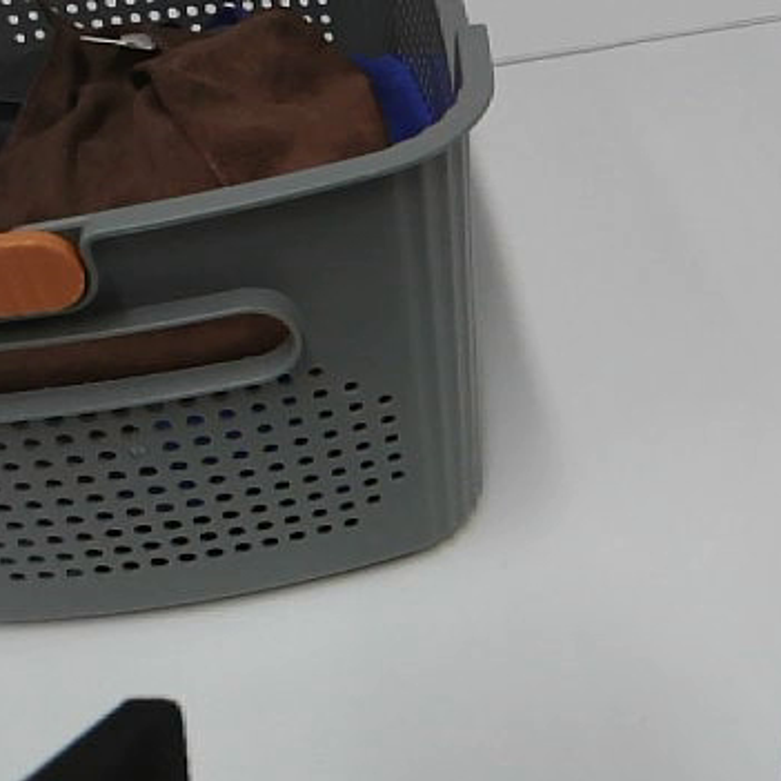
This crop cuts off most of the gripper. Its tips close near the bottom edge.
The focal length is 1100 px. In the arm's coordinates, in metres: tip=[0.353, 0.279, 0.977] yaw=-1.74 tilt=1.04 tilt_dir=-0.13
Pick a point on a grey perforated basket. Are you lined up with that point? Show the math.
Grey perforated basket: at (159, 492)
Going straight down, the gripper lands: below the picture
Gap right in the picture ≈ -0.120 m
Gap up in the picture ≈ 0.184 m
Picture right, in the arm's axes = (cos(yaw), sin(yaw)) = (cos(-1.74), sin(-1.74)) = (-0.168, -0.986)
Picture up, in the arm's axes = (-sin(yaw), cos(yaw)) = (0.986, -0.168)
Move = gap right × picture right + gap up × picture up = -0.120 × (-0.168, -0.986) + 0.184 × (0.986, -0.168) = (0.202, 0.087) m
New position = tip + move = (0.353, 0.279) + (0.202, 0.087) = (0.555, 0.366) m
Distance to move = √(0.202² + 0.087²) = 0.220 m
Lined up (within 0.02 m)? 0.220 ≥ 0.02, so no
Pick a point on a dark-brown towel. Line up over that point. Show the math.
Dark-brown towel: at (159, 114)
Going straight down, the gripper lands: below the picture
Gap right in the picture ≈ -0.142 m
Gap up in the picture ≈ 0.356 m
Picture right, in the arm's axes = (cos(yaw), sin(yaw)) = (cos(-1.74), sin(-1.74)) = (-0.168, -0.986)
Picture up, in the arm's axes = (-sin(yaw), cos(yaw)) = (0.986, -0.168)
Move = gap right × picture right + gap up × picture up = -0.142 × (-0.168, -0.986) + 0.356 × (0.986, -0.168) = (0.375, 0.080) m
New position = tip + move = (0.353, 0.279) + (0.375, 0.080) = (0.728, 0.359) m
Distance to move = √(0.375² + 0.080²) = 0.383 m
Lined up before moving (within 0.02 m)? 0.383 ≥ 0.02, so no
